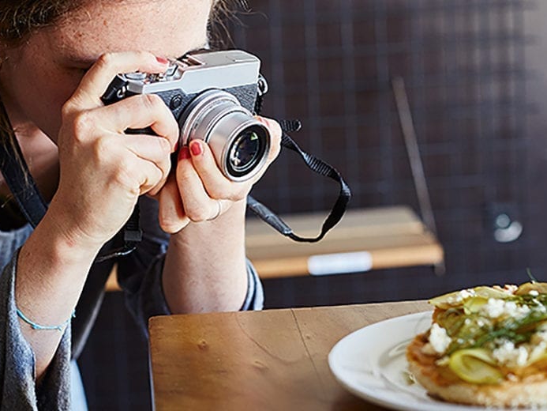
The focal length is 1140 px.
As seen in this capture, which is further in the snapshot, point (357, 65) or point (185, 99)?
point (357, 65)

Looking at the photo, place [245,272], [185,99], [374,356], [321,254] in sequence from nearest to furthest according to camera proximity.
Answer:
[374,356], [185,99], [245,272], [321,254]

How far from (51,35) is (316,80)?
140 centimetres

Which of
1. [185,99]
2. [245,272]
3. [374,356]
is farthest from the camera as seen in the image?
[245,272]

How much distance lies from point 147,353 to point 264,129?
59.0 inches

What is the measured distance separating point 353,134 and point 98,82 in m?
1.48

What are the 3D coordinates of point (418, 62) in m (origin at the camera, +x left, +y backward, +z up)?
(-0.29, -2.30, 0.29)

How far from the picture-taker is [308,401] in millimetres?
739

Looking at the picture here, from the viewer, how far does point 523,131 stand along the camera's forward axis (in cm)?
235

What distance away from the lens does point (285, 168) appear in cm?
232

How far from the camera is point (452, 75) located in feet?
7.58

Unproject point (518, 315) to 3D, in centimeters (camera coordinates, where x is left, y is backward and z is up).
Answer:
(-16, -74, -7)

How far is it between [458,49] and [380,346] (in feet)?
5.18

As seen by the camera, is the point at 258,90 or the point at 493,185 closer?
the point at 258,90

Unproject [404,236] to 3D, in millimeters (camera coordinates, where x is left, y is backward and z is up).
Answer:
(-243, -2123, -58)

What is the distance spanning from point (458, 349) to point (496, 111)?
1680 millimetres

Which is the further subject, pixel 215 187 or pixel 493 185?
pixel 493 185

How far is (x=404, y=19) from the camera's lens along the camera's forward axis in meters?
2.28

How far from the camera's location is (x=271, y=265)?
202 cm

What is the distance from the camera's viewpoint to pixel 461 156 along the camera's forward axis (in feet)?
7.72

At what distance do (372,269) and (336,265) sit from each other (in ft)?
1.12

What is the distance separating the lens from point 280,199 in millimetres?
2329

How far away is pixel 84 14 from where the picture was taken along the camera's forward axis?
908mm
